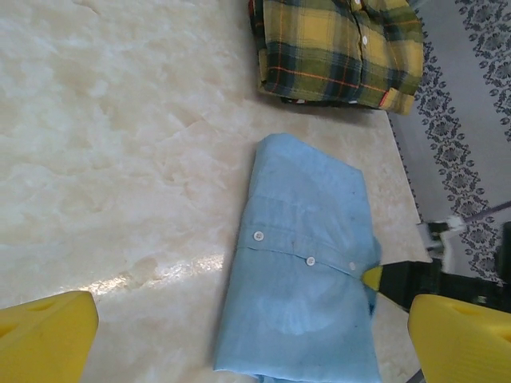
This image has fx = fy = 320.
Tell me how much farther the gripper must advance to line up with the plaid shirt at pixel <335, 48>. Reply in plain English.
The approach depth from the fingertips to the plaid shirt at pixel <335, 48> is about 0.416 metres.
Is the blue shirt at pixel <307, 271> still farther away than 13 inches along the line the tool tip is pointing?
nope
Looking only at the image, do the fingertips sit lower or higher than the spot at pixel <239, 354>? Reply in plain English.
The fingertips are higher in the image.
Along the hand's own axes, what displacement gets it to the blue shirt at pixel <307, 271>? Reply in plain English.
Using the gripper's own axes, the move from the fingertips to the blue shirt at pixel <307, 271> is 0.067 metres right, 0.180 metres down and 0.233 metres forward.
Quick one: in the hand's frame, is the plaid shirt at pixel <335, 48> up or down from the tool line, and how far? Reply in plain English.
The up/down offset of the plaid shirt at pixel <335, 48> from the tool axis, in the end effector's frame, is 0.064 metres up.
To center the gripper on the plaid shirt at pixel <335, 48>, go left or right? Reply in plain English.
With respect to the fingers, the plaid shirt at pixel <335, 48> is located on the right.
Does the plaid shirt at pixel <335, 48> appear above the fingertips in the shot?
Yep.
